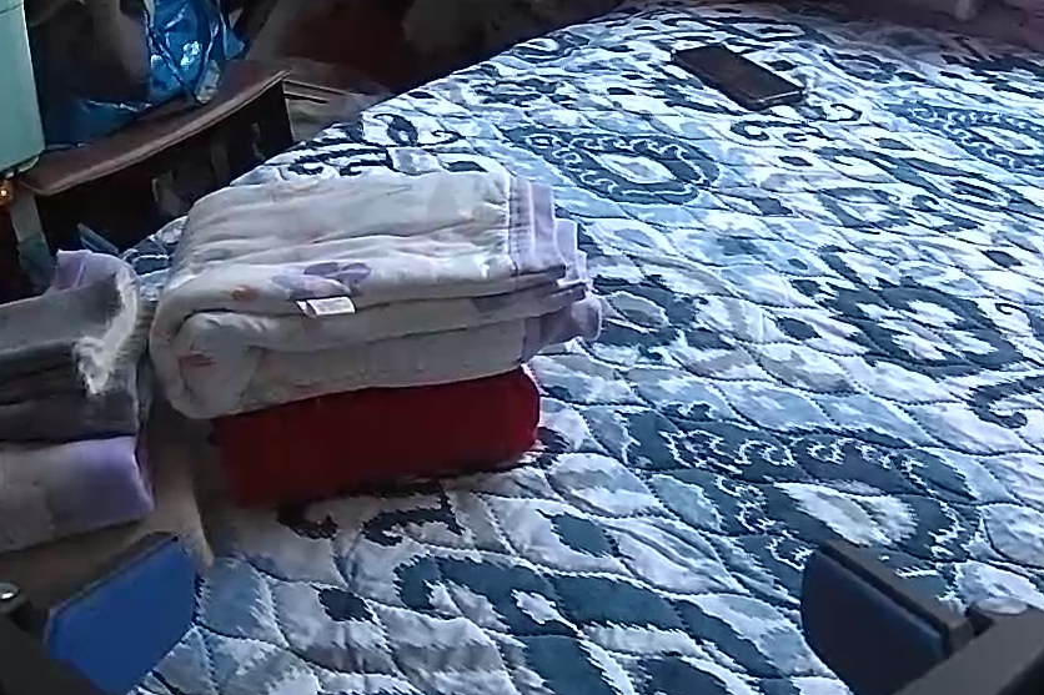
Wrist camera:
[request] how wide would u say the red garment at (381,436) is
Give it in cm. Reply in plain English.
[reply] From the image, the width of the red garment at (381,436) is estimated at 5.3 centimetres.
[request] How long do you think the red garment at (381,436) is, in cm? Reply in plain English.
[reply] Based on the photo, the length of the red garment at (381,436) is estimated at 17.8 centimetres.
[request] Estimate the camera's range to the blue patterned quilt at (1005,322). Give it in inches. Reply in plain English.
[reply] The distance between the lens and the blue patterned quilt at (1005,322) is 24.3 inches.
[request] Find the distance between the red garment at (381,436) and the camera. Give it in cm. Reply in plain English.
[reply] The estimated depth of the red garment at (381,436) from the camera is 50.4 centimetres.
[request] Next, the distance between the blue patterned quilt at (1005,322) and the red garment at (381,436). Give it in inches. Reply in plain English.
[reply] The estimated distance from the red garment at (381,436) to the blue patterned quilt at (1005,322) is 18.0 inches.
